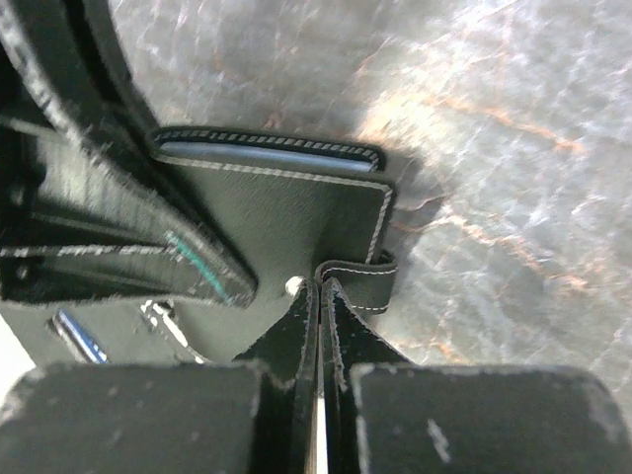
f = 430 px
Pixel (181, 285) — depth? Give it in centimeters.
Approximately 15.5 cm.
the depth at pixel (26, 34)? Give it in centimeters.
It's 8.8 cm away.
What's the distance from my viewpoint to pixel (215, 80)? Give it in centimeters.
It's 19.3 cm away.
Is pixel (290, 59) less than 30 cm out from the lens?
yep
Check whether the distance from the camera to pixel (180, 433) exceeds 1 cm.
yep
